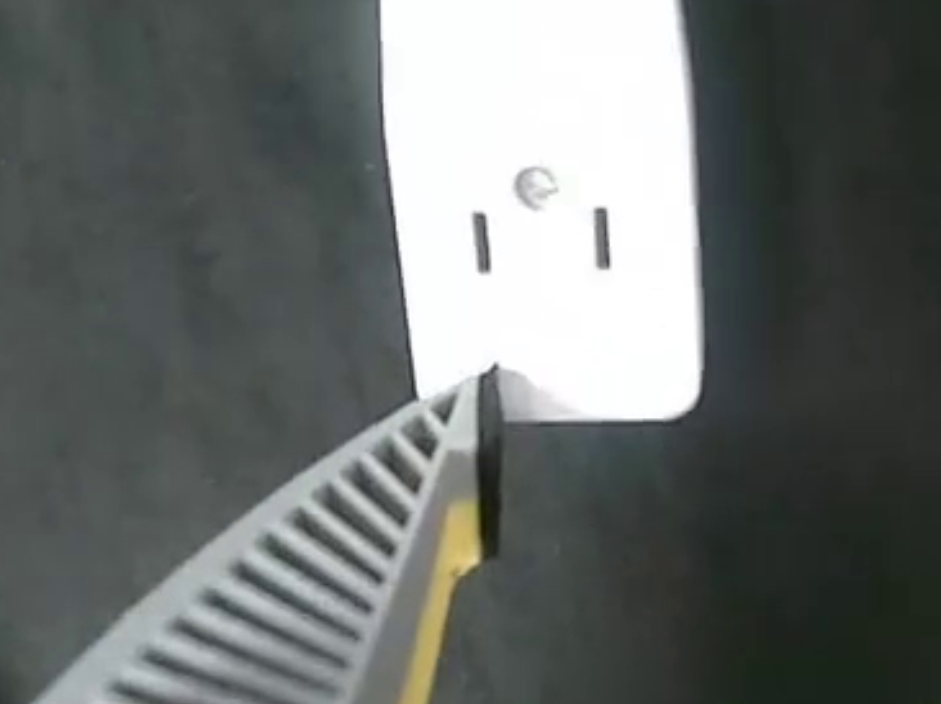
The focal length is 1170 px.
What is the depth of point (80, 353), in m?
0.138
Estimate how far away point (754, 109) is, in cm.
13.0
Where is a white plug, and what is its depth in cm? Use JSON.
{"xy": [533, 21], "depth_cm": 11.4}
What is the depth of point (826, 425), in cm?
13.7
